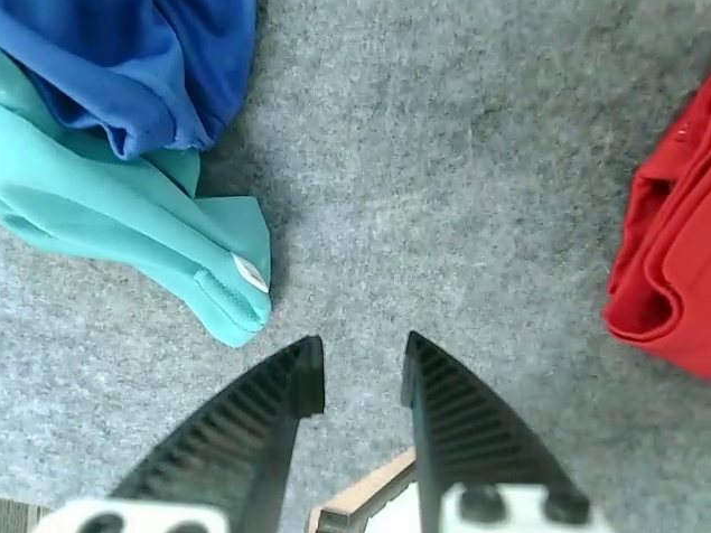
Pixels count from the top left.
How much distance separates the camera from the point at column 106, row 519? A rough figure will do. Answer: ~71 mm.
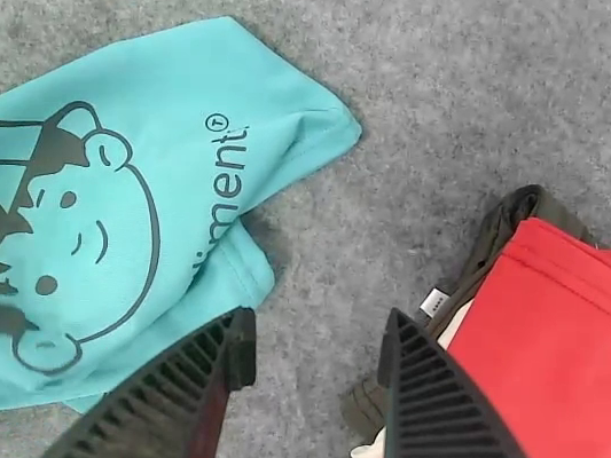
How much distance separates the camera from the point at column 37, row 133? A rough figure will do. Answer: ~251 mm.
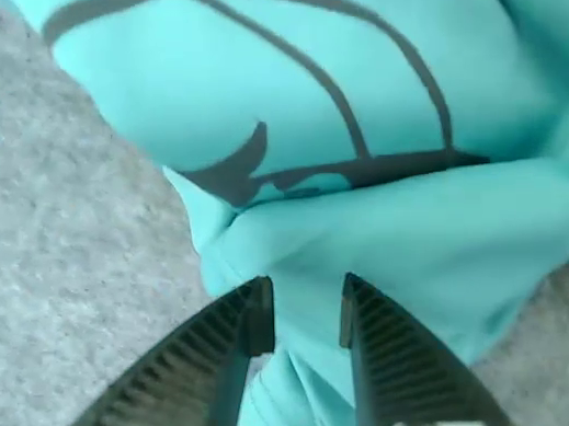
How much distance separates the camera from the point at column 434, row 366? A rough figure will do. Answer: ~95 mm.
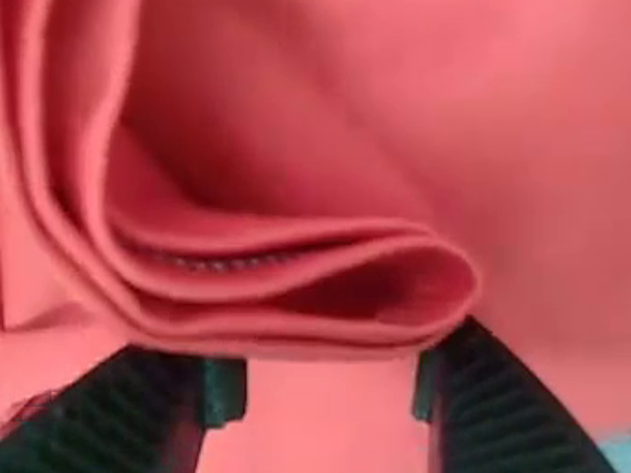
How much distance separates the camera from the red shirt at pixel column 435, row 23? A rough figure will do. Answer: ~113 mm.
